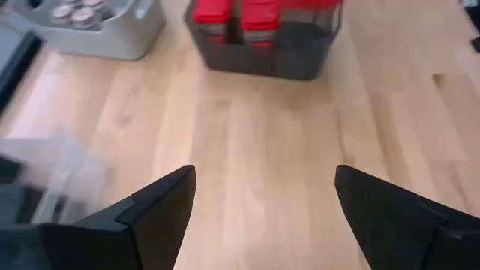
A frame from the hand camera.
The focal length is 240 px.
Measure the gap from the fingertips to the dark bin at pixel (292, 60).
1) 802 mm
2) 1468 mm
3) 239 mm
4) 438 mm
3)
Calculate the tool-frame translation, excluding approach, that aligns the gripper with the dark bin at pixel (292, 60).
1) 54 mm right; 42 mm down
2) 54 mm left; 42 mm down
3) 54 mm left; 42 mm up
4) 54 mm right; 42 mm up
4)
